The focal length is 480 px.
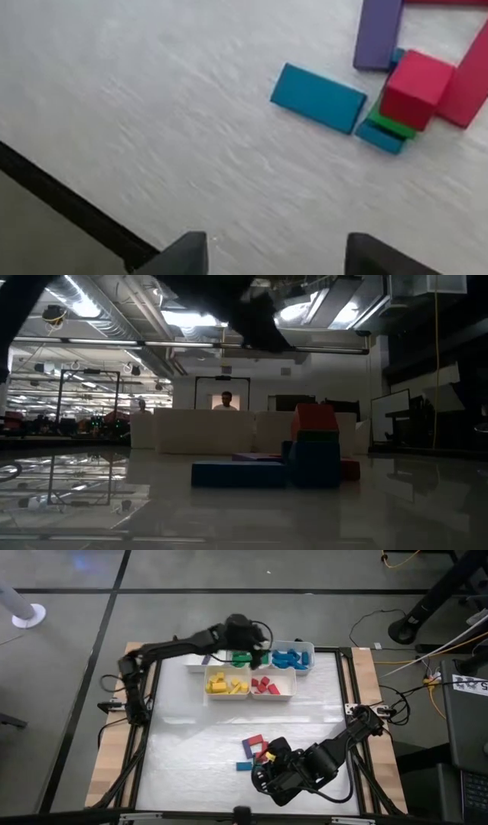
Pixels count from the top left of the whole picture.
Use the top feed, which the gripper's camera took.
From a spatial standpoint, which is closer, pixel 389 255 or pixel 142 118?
pixel 389 255

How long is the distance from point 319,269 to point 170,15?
0.231m

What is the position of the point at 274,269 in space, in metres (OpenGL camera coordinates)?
(0.022, -0.099, -0.352)

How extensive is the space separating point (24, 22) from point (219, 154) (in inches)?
9.37

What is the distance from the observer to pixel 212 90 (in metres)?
0.376

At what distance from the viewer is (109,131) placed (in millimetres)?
413

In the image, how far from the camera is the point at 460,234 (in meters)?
0.306

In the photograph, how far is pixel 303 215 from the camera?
0.345m

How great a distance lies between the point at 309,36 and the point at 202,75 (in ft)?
0.292

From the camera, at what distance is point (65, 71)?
1.423 feet

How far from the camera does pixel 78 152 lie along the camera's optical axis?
425 millimetres

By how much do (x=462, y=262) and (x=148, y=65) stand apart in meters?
0.277

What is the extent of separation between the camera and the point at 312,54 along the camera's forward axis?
0.347 metres

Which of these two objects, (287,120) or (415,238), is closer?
(415,238)

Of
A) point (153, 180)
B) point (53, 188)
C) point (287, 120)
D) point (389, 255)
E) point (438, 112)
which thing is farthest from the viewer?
point (53, 188)

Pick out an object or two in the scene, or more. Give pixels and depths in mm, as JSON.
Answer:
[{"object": "red cube", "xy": [415, 87], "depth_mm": 265}, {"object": "dark frame rail", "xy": [64, 199], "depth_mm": 430}, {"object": "purple bar", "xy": [383, 12], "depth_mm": 313}]

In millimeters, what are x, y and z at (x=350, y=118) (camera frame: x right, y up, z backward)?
(70, 12, -319)

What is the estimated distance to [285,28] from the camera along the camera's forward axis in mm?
355
